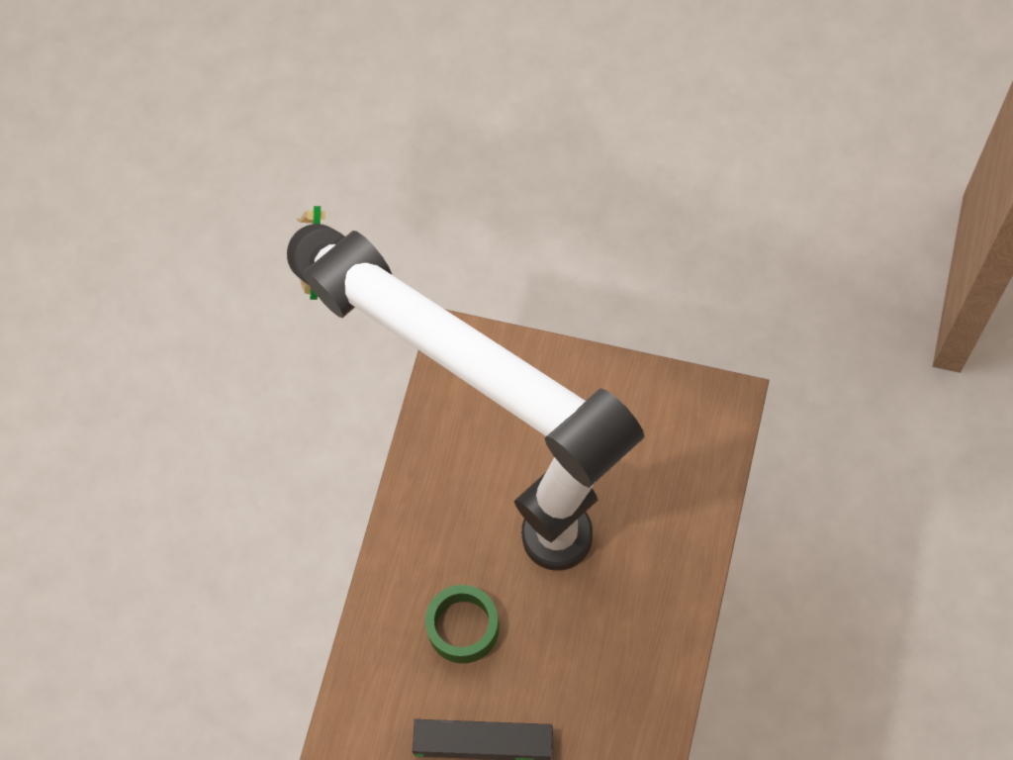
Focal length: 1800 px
Query: Depth estimate for the box @ (x=482, y=739), please. Answer in m.
Result: 2.44 m or so.
Query: What depth does the camera see the spot at (x=349, y=305) at (m)?
Result: Around 2.27 m.
Query: Camera-to-spot at (x=650, y=413) range (m)?
Result: 2.64 m from the camera.
Query: If you stretched a string from the spot at (x=437, y=592) straight to the box @ (x=482, y=739), how long would it be (m)?
Result: 0.23 m
